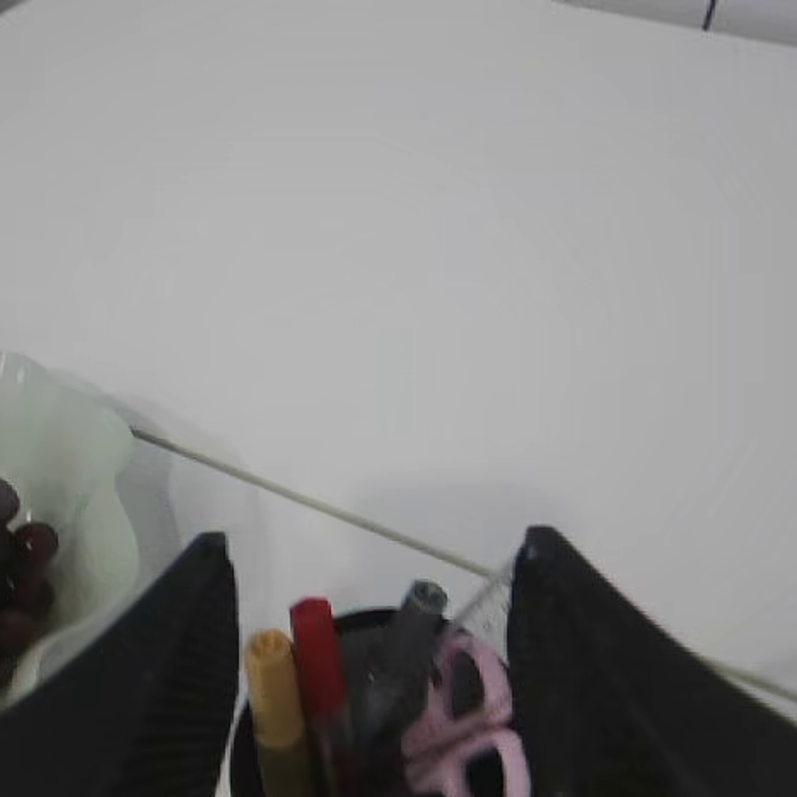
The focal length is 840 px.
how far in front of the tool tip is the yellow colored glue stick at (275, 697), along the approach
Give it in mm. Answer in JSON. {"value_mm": 60}
